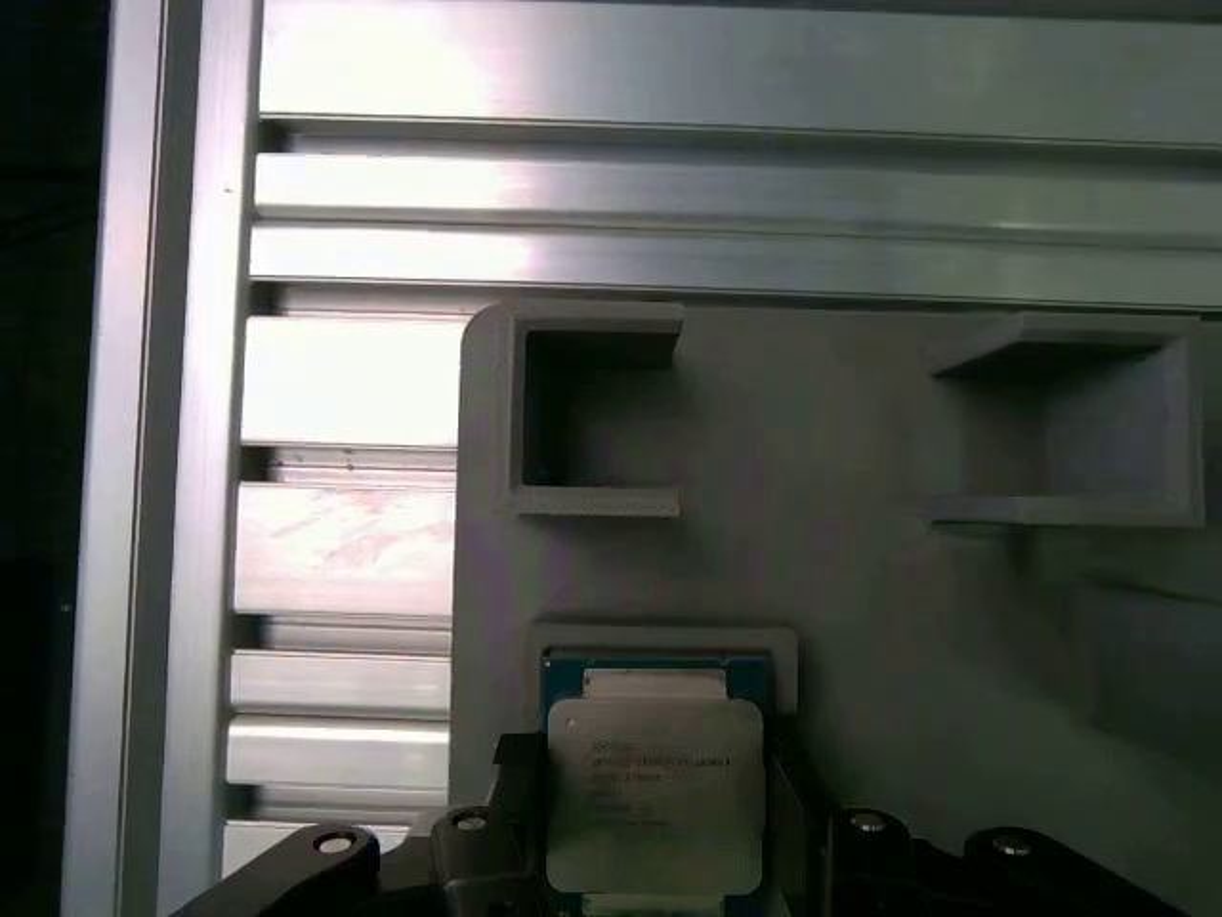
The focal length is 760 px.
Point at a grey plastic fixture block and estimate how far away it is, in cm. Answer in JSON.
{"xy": [1075, 409], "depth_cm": 16.0}
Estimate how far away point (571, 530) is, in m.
0.173
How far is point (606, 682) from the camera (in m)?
0.152
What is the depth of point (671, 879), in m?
0.146
